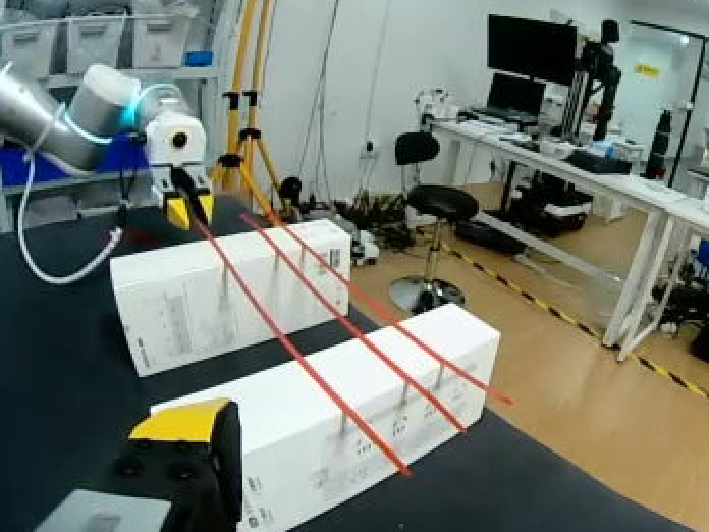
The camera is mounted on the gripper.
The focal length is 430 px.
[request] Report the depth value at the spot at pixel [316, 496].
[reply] 29.0 cm
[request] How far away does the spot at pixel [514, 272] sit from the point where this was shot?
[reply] 236.9 cm
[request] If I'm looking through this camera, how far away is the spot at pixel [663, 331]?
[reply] 180.1 cm
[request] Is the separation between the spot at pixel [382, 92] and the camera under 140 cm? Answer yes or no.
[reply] no
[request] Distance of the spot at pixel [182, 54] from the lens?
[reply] 162.9 cm
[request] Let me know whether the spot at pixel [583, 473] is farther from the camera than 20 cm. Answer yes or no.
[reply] yes
